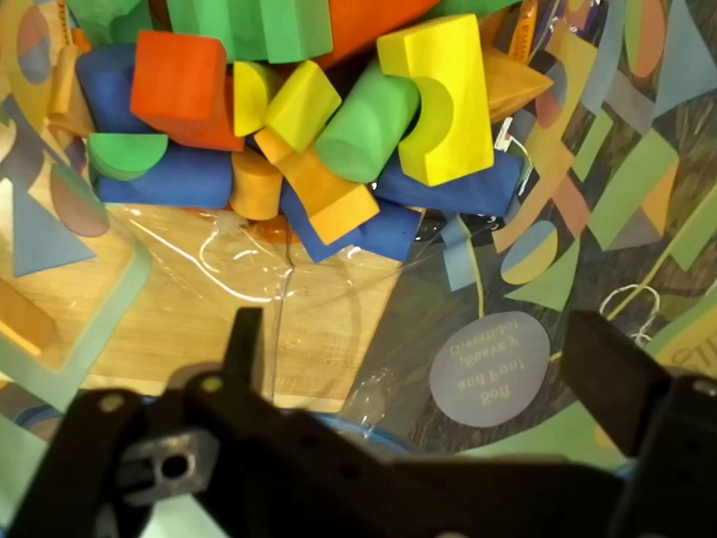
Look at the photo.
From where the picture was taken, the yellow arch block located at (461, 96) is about 273 mm away.
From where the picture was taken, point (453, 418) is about 251 mm away.
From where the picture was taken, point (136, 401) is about 104 mm away.
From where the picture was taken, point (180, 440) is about 107 mm away.
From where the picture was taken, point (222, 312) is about 451 mm away.
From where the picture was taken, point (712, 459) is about 91 mm away.
